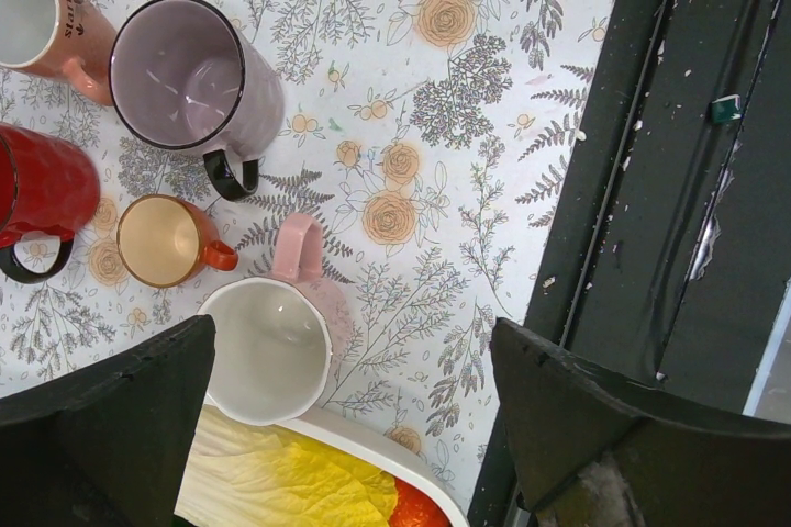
Compare the small orange cup and the salmon mug located at (31,33): which one is closer to the gripper's fingertips?

The small orange cup.

Name the object, the pink mug located at (274,344) or the purple mug located at (191,82), that is closer to the gripper's fingertips.

The pink mug.

